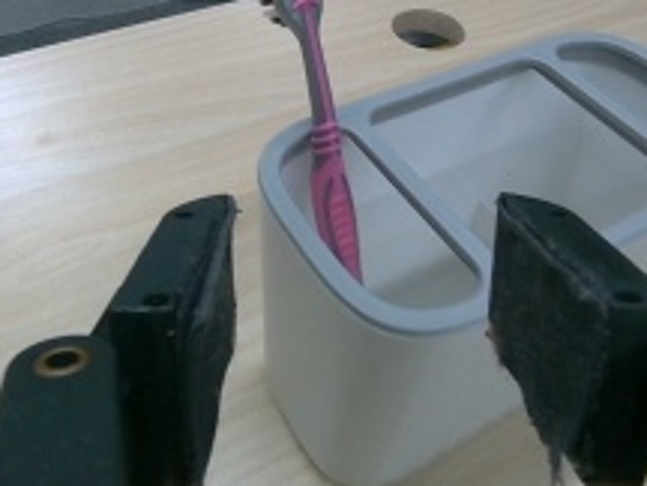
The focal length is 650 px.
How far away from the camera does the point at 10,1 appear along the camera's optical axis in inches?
62.30

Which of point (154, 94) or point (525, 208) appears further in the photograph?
point (154, 94)

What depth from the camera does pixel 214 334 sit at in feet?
0.285

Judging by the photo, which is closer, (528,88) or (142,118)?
(528,88)

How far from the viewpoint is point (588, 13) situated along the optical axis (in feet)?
1.528

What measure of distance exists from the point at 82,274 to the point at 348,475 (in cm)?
14.4

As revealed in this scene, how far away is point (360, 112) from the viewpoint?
0.192 m

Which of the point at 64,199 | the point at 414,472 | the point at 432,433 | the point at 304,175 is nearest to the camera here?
the point at 304,175

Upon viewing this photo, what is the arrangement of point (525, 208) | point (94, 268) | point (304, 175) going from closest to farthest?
1. point (525, 208)
2. point (304, 175)
3. point (94, 268)

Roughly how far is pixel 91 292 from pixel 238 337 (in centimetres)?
6.7

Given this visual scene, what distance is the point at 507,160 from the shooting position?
0.842 ft

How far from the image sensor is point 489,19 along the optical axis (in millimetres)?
450

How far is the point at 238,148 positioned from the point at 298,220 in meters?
0.190

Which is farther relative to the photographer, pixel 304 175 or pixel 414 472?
pixel 414 472

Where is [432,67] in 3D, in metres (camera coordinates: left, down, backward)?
(-0.069, -0.112, -0.408)

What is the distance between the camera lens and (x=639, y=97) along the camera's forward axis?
228 millimetres

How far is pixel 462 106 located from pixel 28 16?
5.330 ft

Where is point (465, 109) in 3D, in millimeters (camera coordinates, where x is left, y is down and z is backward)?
(-49, -46, -221)

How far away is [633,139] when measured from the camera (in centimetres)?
20.0

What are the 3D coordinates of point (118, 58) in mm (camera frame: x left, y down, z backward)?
(125, -112, -387)

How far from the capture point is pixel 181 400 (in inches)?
2.94

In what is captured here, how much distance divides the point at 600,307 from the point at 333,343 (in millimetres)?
101

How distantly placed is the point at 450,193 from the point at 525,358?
0.536ft
